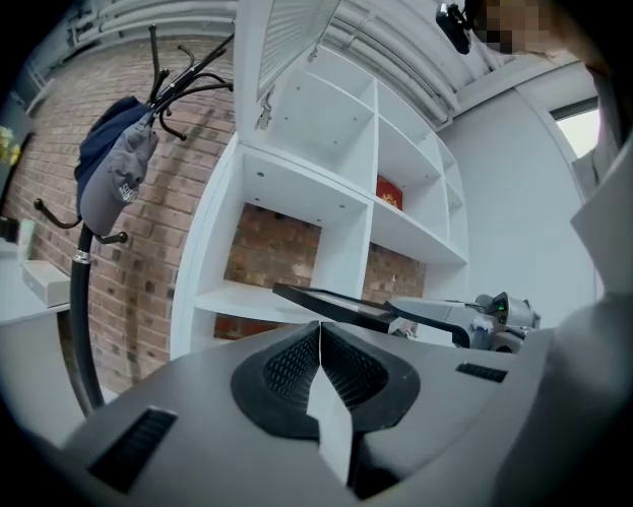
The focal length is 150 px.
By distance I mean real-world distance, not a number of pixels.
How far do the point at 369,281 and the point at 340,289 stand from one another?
432 millimetres

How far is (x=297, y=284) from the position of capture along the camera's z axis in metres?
0.57

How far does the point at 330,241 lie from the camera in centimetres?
44.4

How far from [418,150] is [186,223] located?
88.7 cm

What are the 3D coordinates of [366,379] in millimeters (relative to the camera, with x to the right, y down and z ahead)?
(26, 66, 65)

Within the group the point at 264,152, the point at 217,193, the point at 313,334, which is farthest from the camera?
the point at 264,152

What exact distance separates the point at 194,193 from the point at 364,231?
1.886ft

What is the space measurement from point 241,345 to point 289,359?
0.089 ft

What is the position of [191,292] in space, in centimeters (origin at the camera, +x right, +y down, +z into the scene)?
(-17.6, 5.5, 17.8)

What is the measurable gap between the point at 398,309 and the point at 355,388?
0.09m

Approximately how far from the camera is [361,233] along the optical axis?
0.32m

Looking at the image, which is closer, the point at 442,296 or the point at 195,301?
the point at 195,301

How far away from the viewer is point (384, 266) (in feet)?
2.50

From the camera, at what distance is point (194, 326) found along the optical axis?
18.7cm

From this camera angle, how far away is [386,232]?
0.49 metres

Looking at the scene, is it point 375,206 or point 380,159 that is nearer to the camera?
point 375,206

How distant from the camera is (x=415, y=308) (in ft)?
0.43

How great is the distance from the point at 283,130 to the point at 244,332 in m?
0.77

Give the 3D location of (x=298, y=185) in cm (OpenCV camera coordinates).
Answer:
(-3.8, -14.0, 29.9)

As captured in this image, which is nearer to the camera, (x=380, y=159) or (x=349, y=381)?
(x=349, y=381)

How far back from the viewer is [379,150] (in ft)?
1.70

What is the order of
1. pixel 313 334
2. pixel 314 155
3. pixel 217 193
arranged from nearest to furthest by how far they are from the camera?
pixel 313 334 → pixel 217 193 → pixel 314 155

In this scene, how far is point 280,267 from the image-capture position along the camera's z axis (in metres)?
0.55
